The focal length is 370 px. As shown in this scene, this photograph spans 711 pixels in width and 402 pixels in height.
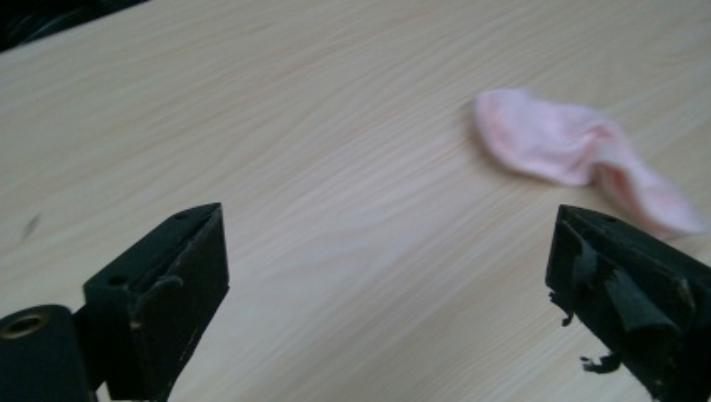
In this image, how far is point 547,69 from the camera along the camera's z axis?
0.299 m

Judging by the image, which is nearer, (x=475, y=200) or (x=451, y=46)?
(x=475, y=200)

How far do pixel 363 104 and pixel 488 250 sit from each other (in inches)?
5.75

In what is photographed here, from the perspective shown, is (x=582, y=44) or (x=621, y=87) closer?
(x=621, y=87)

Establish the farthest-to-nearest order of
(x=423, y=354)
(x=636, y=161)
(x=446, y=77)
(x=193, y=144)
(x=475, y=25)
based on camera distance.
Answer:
1. (x=475, y=25)
2. (x=446, y=77)
3. (x=193, y=144)
4. (x=636, y=161)
5. (x=423, y=354)

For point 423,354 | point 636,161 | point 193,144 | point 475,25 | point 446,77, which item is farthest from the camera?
point 475,25

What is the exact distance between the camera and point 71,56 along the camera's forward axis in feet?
1.101

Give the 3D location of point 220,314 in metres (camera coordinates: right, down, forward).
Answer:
(-0.078, 0.065, 0.210)

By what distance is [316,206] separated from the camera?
24.3 cm

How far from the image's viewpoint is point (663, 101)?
0.906ft

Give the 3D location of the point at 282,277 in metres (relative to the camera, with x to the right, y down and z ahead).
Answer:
(-0.044, 0.046, 0.220)

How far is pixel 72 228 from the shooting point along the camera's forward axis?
0.797 feet

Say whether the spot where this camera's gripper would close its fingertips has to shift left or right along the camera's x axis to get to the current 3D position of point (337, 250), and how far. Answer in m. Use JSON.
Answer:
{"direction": "left", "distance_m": 0.021}

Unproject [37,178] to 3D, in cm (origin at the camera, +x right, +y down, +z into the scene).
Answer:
(-23.4, -1.7, 26.5)

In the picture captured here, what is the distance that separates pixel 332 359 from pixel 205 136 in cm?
18.9

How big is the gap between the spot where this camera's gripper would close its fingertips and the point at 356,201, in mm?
131

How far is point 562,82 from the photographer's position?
0.952 ft

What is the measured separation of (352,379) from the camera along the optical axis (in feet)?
0.623

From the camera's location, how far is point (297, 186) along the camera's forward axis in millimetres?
252

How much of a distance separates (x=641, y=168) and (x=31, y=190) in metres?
0.416

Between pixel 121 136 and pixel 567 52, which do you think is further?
pixel 567 52

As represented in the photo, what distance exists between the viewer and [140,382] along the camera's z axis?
0.061 m

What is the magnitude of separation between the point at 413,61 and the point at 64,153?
0.941 ft

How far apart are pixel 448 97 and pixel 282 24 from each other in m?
0.177

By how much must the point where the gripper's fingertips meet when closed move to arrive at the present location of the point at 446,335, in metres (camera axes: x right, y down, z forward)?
(0.040, 0.066, 0.085)

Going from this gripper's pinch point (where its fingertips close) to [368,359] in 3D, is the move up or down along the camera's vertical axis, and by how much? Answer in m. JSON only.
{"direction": "down", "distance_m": 0.077}

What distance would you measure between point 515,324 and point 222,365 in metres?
0.162
